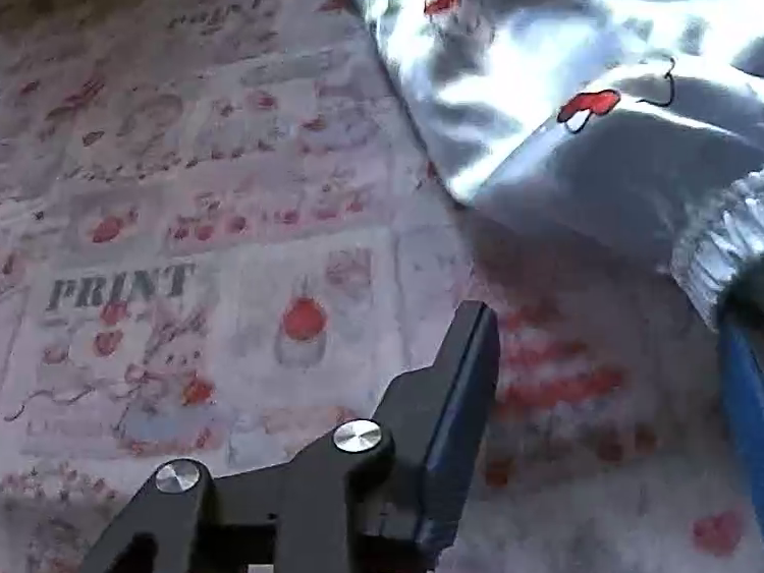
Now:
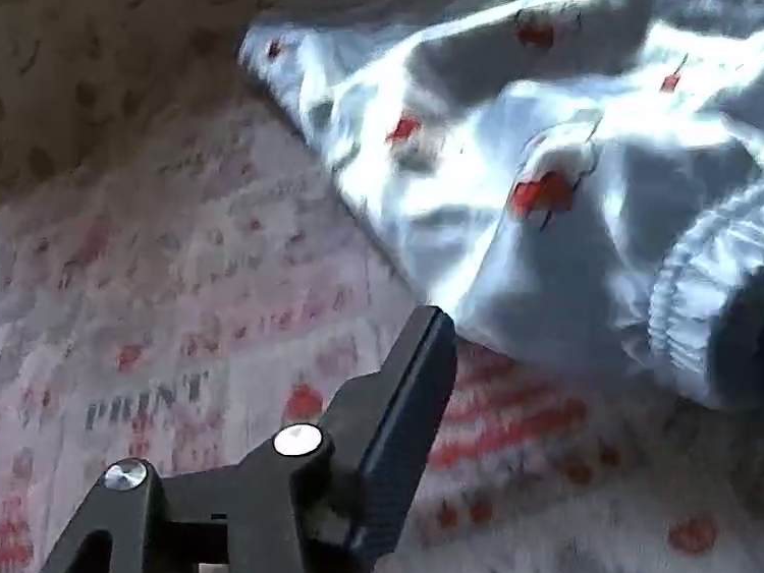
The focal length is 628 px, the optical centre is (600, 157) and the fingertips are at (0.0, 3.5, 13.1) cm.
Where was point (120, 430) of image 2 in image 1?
[88, 314]
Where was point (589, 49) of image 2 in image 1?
out of view
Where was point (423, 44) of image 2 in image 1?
out of view
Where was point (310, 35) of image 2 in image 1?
out of view
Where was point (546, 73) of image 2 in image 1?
out of view
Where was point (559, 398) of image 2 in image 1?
[595, 361]
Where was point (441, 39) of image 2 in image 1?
out of view
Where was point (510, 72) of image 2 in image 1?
out of view
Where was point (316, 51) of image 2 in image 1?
out of view
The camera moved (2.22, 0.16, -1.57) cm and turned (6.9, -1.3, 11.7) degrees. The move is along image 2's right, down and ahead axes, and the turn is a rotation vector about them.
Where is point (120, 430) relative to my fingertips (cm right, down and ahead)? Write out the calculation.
Same point in image 1: (88, 314)
Lens distortion: too large to triangulate
Estimated depth: about 13.3 cm
Right of the camera: about -14.3 cm
Down from the camera: about 8.1 cm
From the fingertips = (right, down, depth) - fingertips = (-14.3, 8.1, 13.3) - (0.0, 3.5, 13.1) = (-14.3, 4.6, 0.2) cm
Between the fingers? no
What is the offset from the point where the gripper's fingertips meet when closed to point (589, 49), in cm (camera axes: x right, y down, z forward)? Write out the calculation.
Same point in image 1: out of view, so can't triangulate
Estimated depth: about 25.5 cm
Right of the camera = (x - centre x) * depth / focal length = (589 - 600) * 25.5 / 628 = -0.4 cm
Down from the camera = (y - centre y) * depth / focal length = (49 - 157) * 25.5 / 628 = -4.4 cm
From the fingertips = (right, down, depth) - fingertips = (-0.4, -4.4, 25.5) - (0.0, 3.5, 13.1) = (-0.4, -7.9, 12.4) cm
Between the fingers? no
